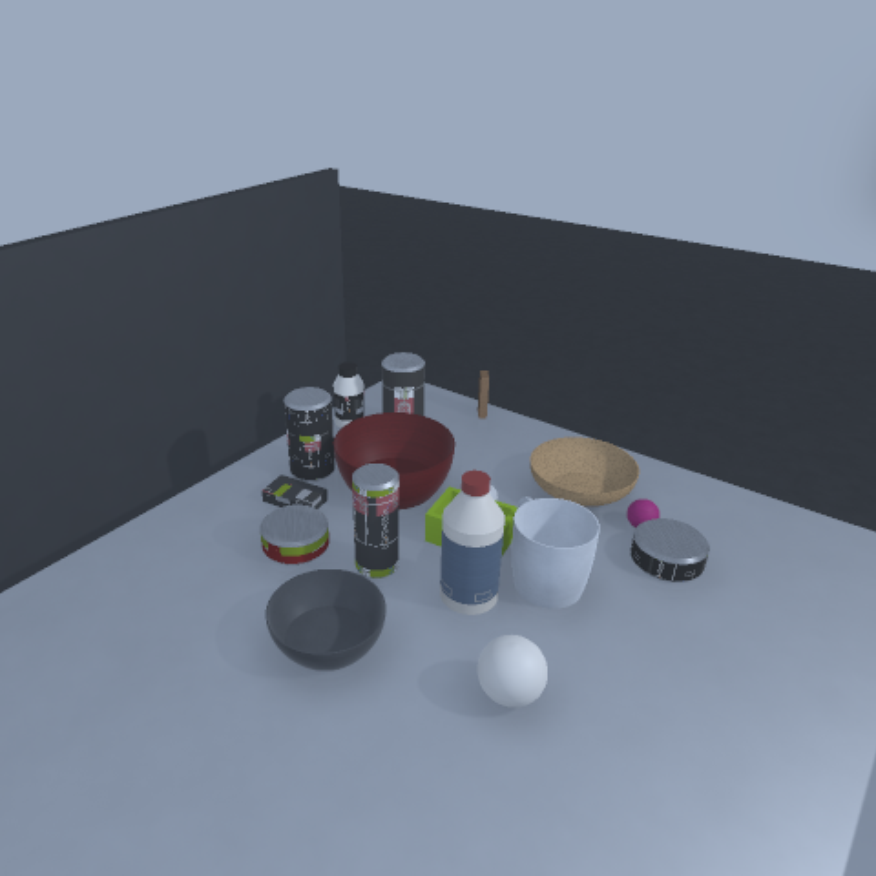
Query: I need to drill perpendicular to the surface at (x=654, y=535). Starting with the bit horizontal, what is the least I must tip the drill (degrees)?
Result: 90
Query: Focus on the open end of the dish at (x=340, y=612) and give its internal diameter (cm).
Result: 12
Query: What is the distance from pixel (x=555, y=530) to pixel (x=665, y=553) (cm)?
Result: 13
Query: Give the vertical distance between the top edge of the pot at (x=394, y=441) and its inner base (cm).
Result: 7
